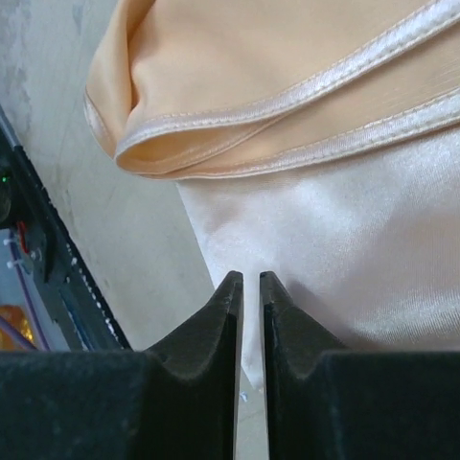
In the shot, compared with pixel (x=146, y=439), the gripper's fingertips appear higher.
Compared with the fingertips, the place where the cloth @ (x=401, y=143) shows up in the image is higher.
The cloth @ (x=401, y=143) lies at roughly 12 centimeters from the camera.
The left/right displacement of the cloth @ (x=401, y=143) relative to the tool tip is 4 centimeters to the right.
